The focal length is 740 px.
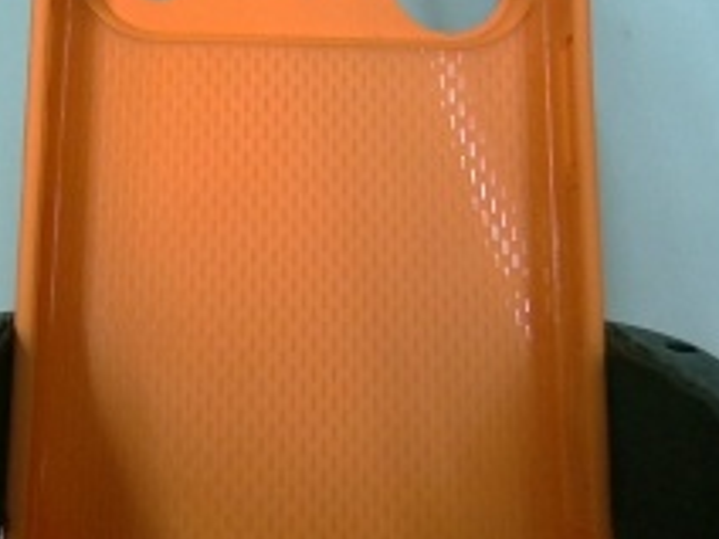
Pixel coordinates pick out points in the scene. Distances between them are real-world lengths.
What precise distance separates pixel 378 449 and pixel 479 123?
0.150 feet

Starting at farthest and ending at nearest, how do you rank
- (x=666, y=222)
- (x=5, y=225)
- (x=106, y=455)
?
(x=666, y=222)
(x=5, y=225)
(x=106, y=455)

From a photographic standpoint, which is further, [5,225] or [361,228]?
[5,225]

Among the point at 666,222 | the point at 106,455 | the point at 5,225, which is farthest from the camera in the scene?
the point at 666,222

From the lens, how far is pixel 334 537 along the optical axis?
92mm

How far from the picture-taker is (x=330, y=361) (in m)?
0.096

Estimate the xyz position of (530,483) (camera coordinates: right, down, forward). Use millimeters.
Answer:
(21, 27, 97)

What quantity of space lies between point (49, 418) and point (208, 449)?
0.021m

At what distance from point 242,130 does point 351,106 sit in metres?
0.015

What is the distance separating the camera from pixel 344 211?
0.100 metres

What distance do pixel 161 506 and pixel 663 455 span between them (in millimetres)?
58

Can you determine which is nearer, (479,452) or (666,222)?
(479,452)

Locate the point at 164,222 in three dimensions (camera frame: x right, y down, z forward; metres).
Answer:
(-0.026, -0.006, 0.096)

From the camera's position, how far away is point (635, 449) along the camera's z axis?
0.295 ft

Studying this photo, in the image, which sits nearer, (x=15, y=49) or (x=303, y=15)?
(x=303, y=15)

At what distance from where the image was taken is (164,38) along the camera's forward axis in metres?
0.101

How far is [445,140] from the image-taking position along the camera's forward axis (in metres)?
0.104

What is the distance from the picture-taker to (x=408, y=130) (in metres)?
0.103

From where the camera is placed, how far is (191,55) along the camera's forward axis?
101 millimetres

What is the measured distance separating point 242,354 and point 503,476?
3.7 cm

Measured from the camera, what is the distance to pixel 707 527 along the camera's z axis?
0.259 ft

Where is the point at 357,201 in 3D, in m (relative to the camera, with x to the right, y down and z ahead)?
(-0.001, -0.009, 0.100)
